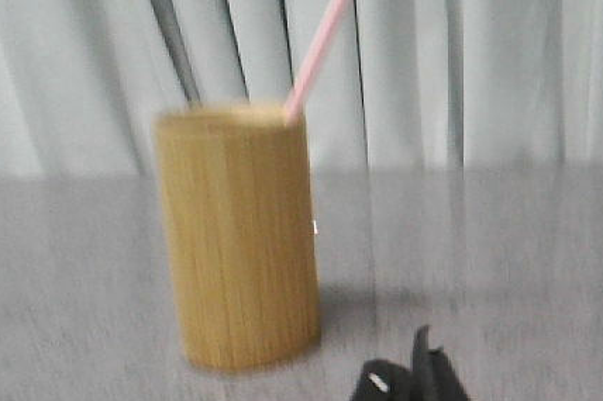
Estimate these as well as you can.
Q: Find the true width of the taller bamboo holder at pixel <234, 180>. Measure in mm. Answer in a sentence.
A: A grasp on the taller bamboo holder at pixel <234, 180> requires a jaw opening of about 75 mm.
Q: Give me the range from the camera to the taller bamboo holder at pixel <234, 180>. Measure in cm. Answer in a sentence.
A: The taller bamboo holder at pixel <234, 180> sits 34.4 cm from the camera.
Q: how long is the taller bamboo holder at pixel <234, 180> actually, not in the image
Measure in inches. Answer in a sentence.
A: The longest side of the taller bamboo holder at pixel <234, 180> is approximately 5.9 in.
